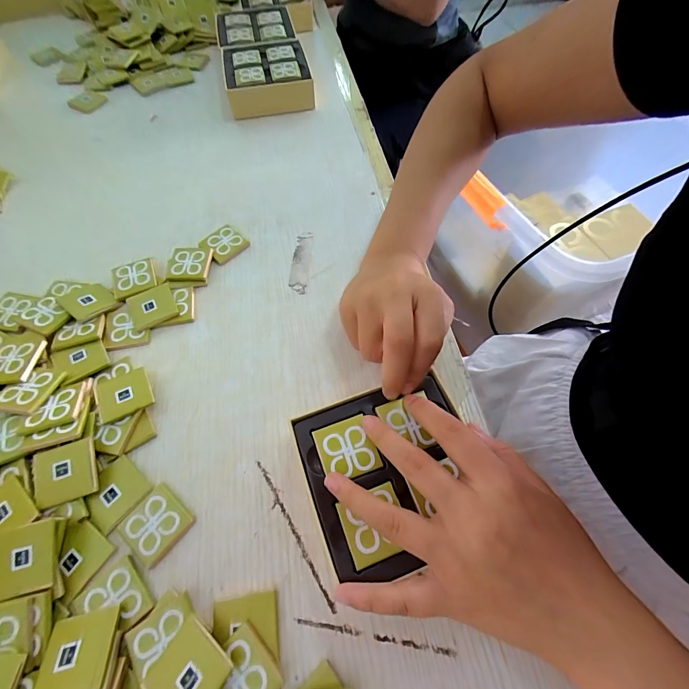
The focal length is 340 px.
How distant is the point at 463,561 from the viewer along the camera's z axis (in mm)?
164

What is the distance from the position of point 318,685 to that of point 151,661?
9.1cm

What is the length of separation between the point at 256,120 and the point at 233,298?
27.0 cm

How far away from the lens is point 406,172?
1.006ft

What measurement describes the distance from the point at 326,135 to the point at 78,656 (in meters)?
0.491

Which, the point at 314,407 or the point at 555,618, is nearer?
the point at 555,618

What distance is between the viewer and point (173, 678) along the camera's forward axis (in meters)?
0.178

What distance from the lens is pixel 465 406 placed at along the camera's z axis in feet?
0.847

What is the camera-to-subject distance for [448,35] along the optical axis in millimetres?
724

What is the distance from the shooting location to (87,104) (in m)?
0.441

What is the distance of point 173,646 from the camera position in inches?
7.31

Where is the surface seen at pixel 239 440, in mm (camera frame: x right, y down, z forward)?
(-76, 70, 250)

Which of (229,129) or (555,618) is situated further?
(229,129)

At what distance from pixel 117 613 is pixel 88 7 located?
2.463 ft

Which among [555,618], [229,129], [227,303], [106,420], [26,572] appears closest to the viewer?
[555,618]

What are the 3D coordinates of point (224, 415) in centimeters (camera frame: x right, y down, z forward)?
(-9.0, 5.3, 25.7)

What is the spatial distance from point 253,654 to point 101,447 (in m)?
0.163

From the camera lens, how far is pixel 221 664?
7.04 inches

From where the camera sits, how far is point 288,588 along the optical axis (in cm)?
20.9

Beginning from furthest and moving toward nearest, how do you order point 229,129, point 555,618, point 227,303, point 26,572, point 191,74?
point 191,74 > point 229,129 > point 227,303 > point 26,572 > point 555,618

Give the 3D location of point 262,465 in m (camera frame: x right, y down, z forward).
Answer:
(-0.058, 0.086, 0.243)

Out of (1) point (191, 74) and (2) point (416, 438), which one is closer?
(2) point (416, 438)

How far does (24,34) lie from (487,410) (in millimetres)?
850
